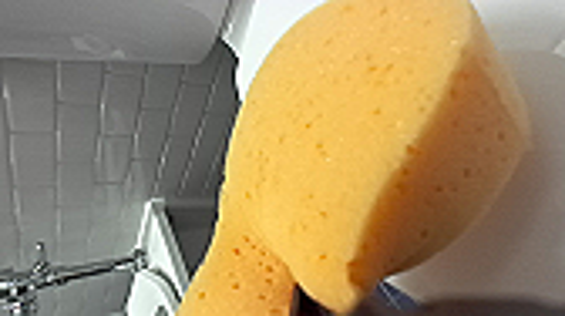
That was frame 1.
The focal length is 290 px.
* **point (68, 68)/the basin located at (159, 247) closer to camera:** point (68, 68)
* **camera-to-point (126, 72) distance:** 623 millimeters
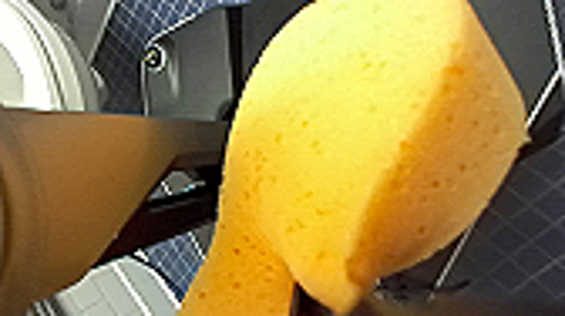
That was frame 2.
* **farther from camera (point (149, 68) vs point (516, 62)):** point (149, 68)
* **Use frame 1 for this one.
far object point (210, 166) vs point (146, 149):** point (210, 166)
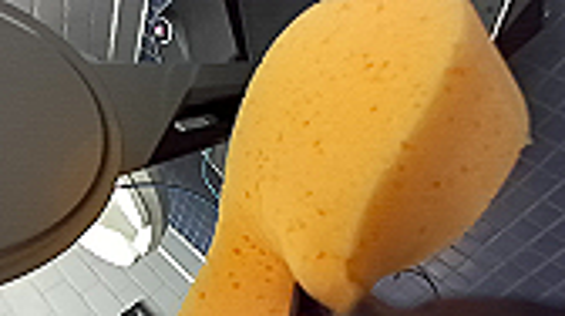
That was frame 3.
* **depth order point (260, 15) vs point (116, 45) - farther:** point (116, 45)
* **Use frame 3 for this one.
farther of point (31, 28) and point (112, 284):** point (112, 284)
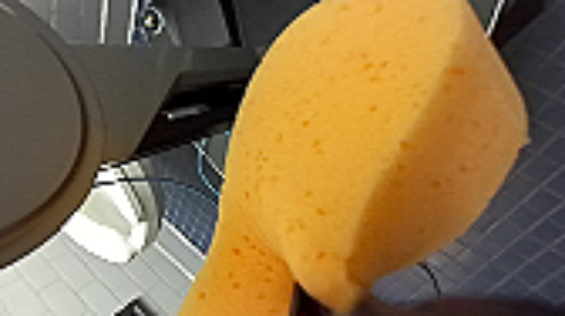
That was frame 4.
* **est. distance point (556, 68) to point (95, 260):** 1420 millimeters
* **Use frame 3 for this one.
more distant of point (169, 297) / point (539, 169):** point (169, 297)
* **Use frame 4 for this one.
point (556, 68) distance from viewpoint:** 460 millimeters
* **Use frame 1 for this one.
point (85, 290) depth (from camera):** 987 millimeters
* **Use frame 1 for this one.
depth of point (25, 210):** 715 millimeters
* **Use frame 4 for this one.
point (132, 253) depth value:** 727 millimeters
